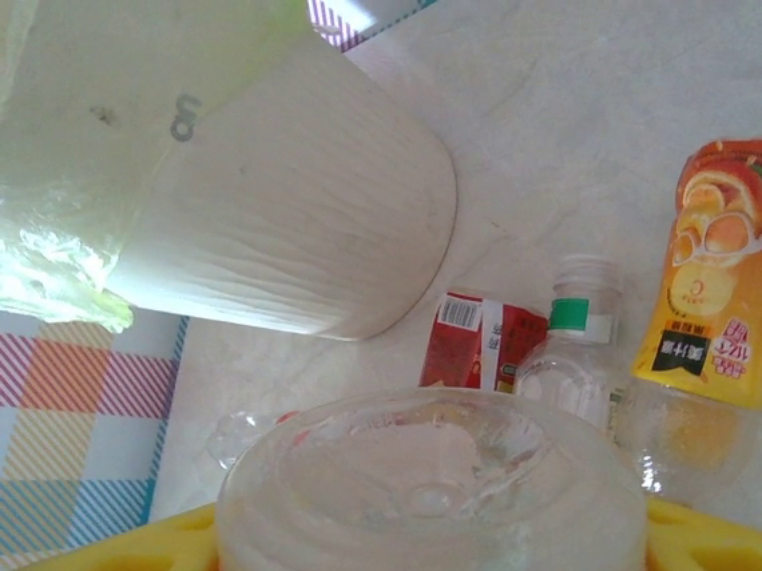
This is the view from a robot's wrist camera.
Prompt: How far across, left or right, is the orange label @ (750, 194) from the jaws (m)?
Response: Right by 0.149m

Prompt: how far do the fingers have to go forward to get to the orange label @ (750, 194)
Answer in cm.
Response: About 17.4cm

